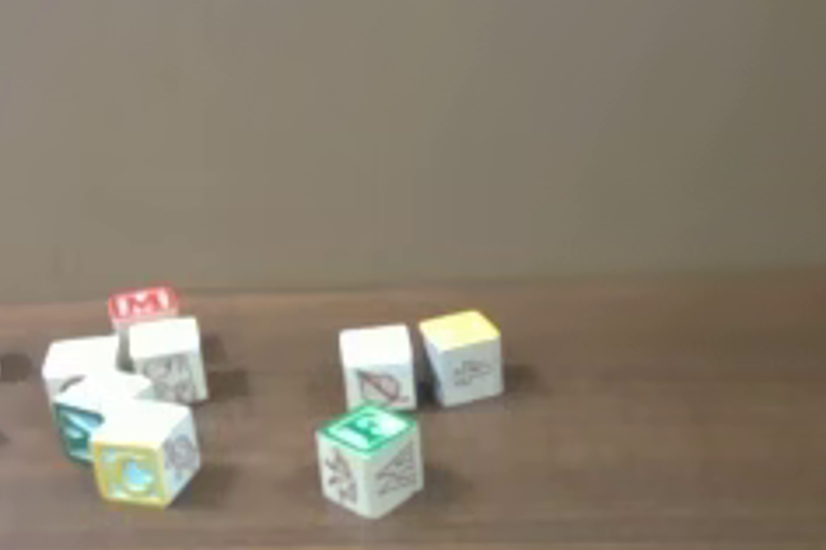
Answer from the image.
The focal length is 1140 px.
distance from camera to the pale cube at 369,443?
Roughly 43.3 cm.
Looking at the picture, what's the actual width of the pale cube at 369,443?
Roughly 4.0 cm.
